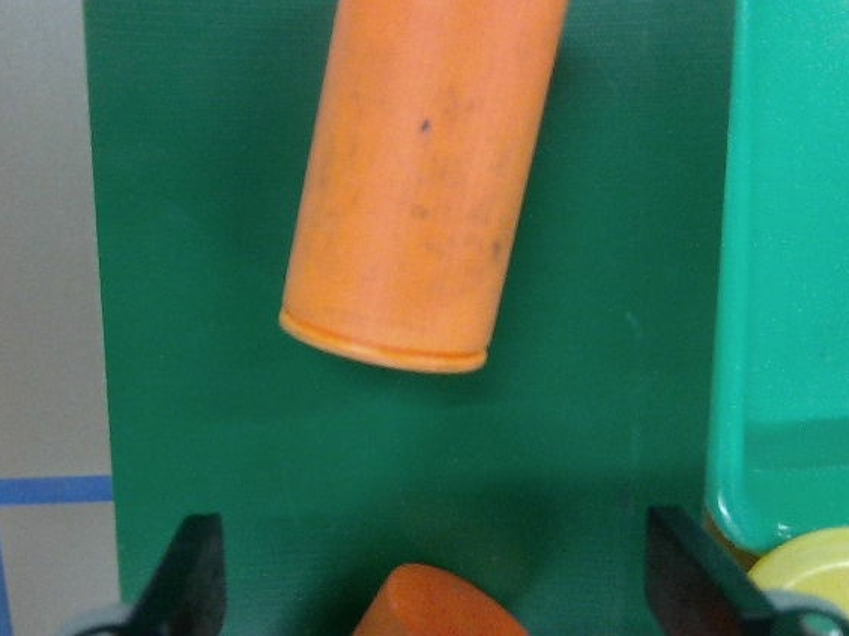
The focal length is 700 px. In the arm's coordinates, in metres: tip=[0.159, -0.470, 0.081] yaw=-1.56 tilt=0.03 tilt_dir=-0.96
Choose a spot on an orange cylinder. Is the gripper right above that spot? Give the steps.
Orange cylinder: pixel (451, 12)
Where the gripper would land: (424, 498)
Error right in the image ≈ 0.003 m
Error up in the image ≈ 0.108 m
Image right, in the arm's axes = (cos(yaw), sin(yaw)) = (cos(-1.56), sin(-1.56)) = (0.011, -1.000)
Image up, in the arm's axes = (-sin(yaw), cos(yaw)) = (1.000, 0.011)
Move = error right × image right + error up × image up = 0.003 × (0.011, -1.000) + 0.108 × (1.000, 0.011) = (0.108, -0.002) m
New position = tip + move = (0.159, -0.470) + (0.108, -0.002) = (0.267, -0.472) m
Length of the move = √(0.108² + (-0.002)²) = 0.108 m
Lined up (within 0.02 m)? 0.108 ≥ 0.02, so no
